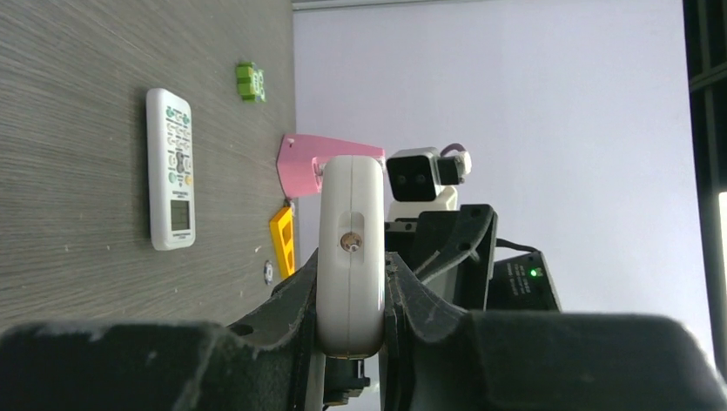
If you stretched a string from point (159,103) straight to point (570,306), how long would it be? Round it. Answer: 90 centimeters
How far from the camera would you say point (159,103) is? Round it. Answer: 30 centimeters
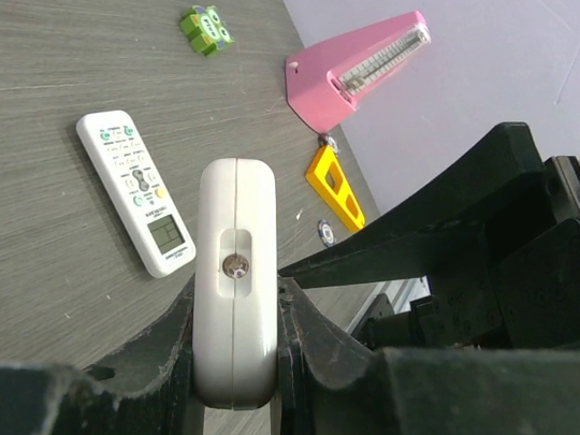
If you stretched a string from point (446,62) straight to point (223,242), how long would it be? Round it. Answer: 78 centimeters
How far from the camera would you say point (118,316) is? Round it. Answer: 31 centimeters
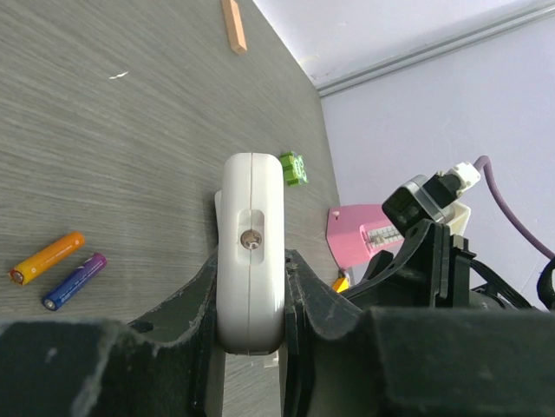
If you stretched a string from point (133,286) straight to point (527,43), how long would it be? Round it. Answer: 97 centimeters
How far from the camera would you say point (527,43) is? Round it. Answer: 84 centimeters
